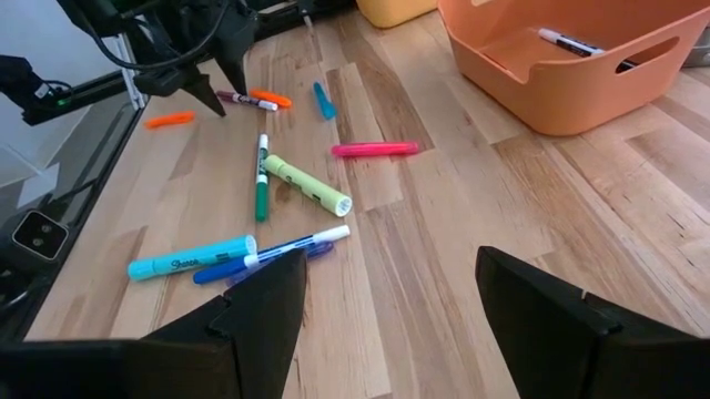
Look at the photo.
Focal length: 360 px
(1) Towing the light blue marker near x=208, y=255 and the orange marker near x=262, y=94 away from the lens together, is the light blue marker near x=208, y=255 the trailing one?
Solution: yes
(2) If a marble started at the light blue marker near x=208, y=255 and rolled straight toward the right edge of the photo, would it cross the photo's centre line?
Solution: yes
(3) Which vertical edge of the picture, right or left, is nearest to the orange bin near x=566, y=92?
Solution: right
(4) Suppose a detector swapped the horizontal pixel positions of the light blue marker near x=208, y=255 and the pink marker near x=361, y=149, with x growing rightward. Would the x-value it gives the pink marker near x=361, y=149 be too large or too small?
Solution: too small
